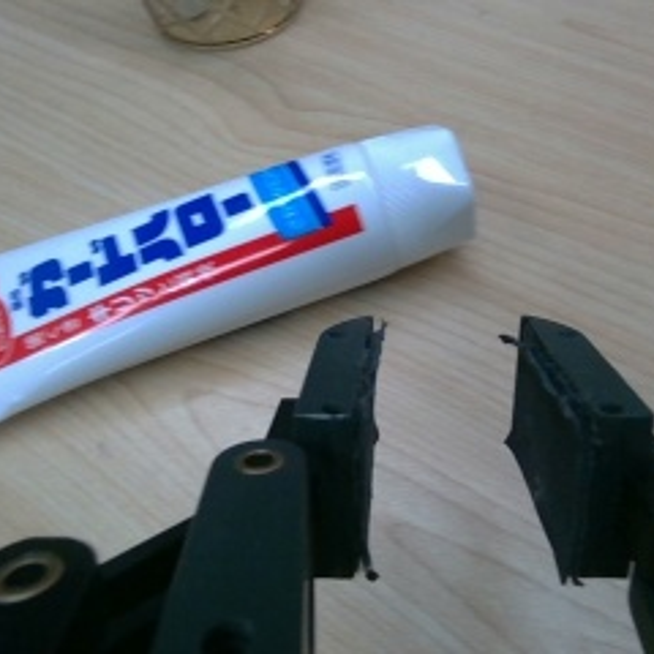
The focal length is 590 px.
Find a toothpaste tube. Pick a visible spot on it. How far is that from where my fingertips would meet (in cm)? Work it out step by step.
Where the fingertips would meet: at (443, 361), depth ≈ 11.2 cm
Toothpaste tube: at (85, 303), depth ≈ 15.9 cm
Ahead = object depth − fingertip depth = 15.9 − 11.2 = 4.7 cm
Right of the fingertips ≈ -9.2 cm
Down from the fingertips ≈ -1.3 cm
Total distance = √(ahead² + right² + down²) = √(4.7² + (-9.2)² + (-1.3)²) = 10.4 cm
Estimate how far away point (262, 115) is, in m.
0.233
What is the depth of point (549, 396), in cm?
8.7
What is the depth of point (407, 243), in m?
0.164
